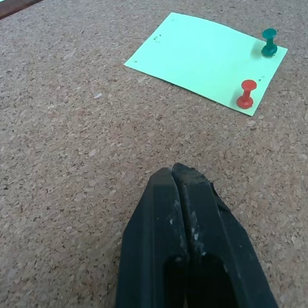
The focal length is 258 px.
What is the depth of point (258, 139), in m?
0.117
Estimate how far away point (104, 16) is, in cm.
17.8
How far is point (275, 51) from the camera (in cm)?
15.1
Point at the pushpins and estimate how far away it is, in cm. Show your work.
Position in the image: (268, 51)
Edges: (269, 29), (269, 56)
Span in pixels = 56 - 29 = 27 px
Real span ≈ 1.6 cm
Depth = focal length × real span / span in pixels = 258 × 1.6 / 27 = 15.3 cm
